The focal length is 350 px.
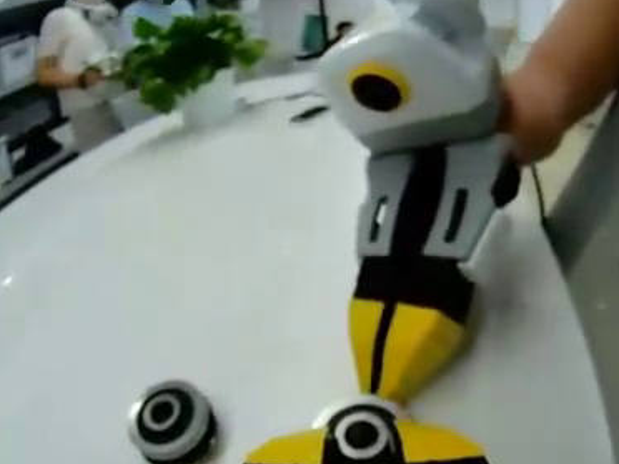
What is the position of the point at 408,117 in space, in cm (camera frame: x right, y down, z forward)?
(3.9, -4.7, 13.4)

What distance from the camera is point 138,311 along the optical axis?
230 mm

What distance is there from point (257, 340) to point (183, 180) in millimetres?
342

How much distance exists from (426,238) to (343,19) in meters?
5.600

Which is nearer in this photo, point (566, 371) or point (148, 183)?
point (566, 371)

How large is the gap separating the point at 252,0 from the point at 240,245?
483.4 centimetres

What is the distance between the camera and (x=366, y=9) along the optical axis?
4520 millimetres

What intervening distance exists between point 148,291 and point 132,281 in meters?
0.030

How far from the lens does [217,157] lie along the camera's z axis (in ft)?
1.752

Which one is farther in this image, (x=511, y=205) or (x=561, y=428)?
(x=511, y=205)

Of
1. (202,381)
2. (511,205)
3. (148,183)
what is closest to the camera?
(202,381)

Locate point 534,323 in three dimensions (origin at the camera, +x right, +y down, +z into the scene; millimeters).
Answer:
(122, 48, 160)

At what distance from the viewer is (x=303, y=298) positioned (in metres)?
0.213

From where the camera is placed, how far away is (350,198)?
0.321 metres

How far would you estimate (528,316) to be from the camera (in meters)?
0.165

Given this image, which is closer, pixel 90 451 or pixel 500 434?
pixel 500 434

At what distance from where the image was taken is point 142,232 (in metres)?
0.346

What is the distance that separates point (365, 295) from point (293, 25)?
18.318 ft

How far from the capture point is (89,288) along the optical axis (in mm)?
271

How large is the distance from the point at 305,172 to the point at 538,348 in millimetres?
308

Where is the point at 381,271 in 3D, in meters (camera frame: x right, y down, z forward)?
(0.033, 0.018, 0.157)

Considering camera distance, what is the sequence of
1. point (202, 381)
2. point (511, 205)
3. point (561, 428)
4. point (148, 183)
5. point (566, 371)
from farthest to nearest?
point (148, 183)
point (511, 205)
point (202, 381)
point (566, 371)
point (561, 428)

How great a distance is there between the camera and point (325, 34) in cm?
187.8
